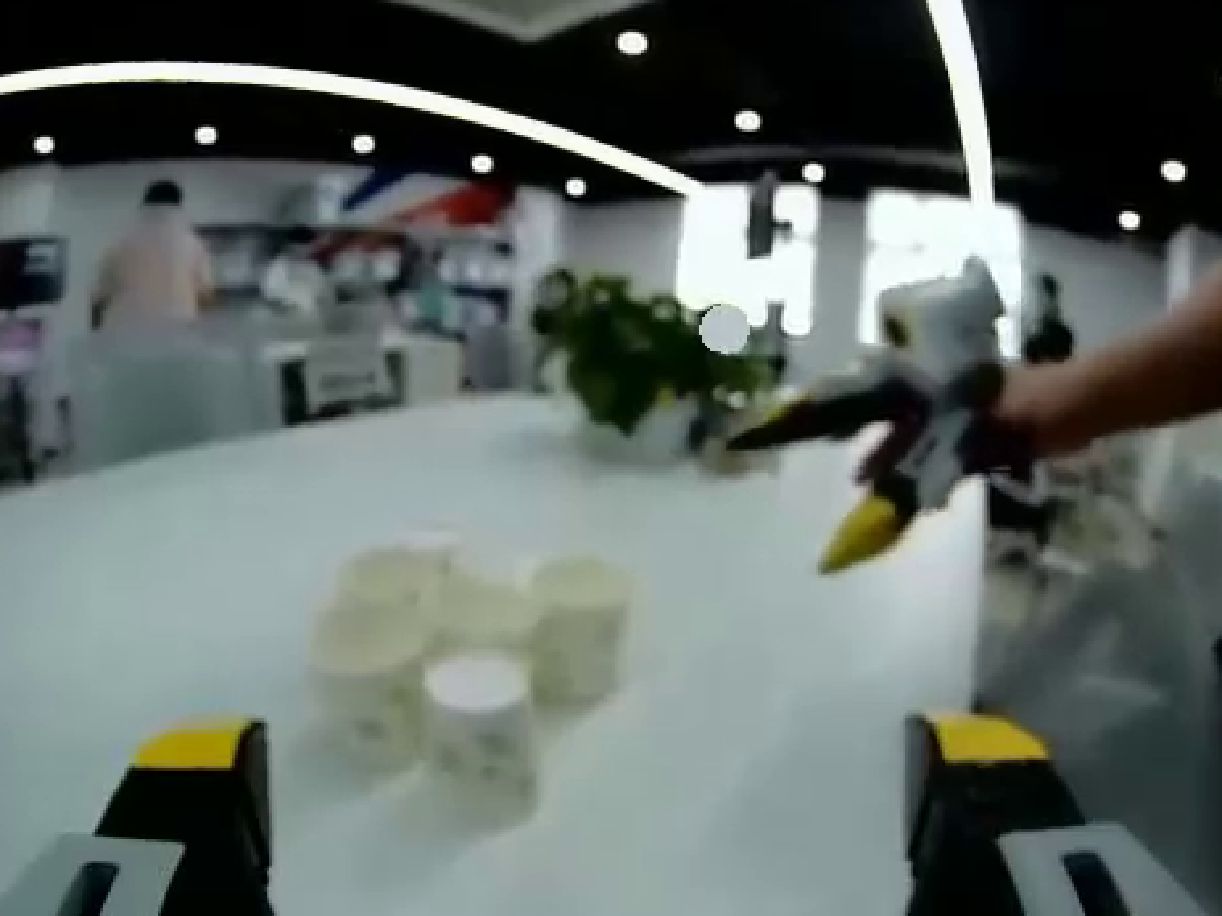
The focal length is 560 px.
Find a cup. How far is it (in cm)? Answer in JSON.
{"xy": [581, 595], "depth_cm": 34.8}
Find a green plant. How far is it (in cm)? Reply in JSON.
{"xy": [634, 349], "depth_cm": 81.2}
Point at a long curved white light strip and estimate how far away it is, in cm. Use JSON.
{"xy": [558, 138], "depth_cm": 420.0}
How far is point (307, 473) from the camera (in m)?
0.795
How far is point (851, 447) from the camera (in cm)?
116.9
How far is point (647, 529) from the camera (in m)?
0.669
